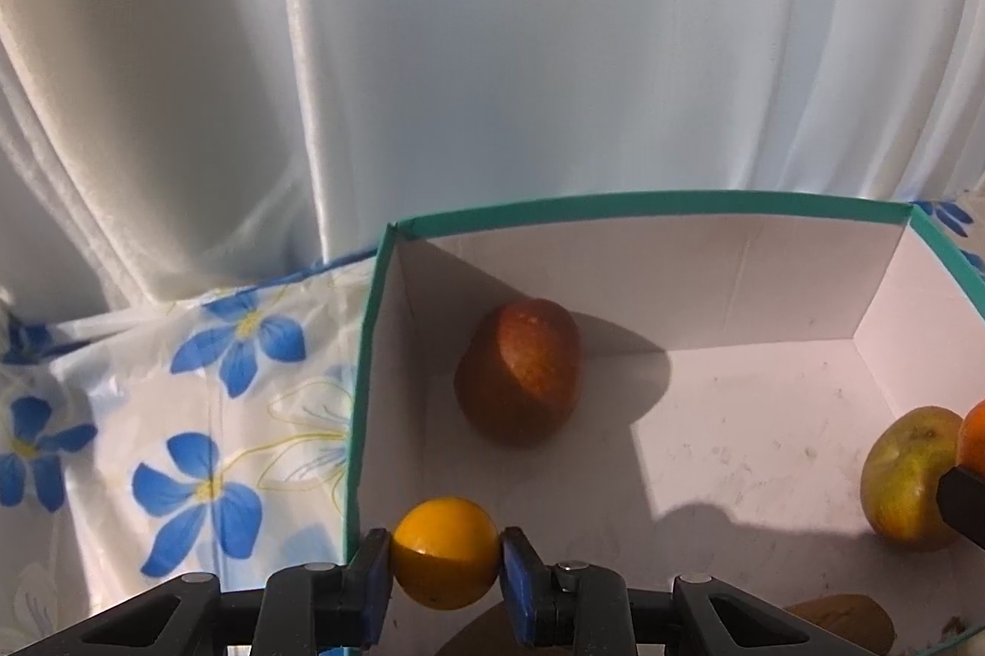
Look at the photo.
- If pixel size alone were used to judge real size, would that method underestimate or overestimate the yellow fruit near (446, 552) relative to the reddish-brown fruit near (516, 380)?
= overestimate
- If the camera panned left, would the flowered cloth near (30, 474)'s distance from the centre of the view grow?
= no
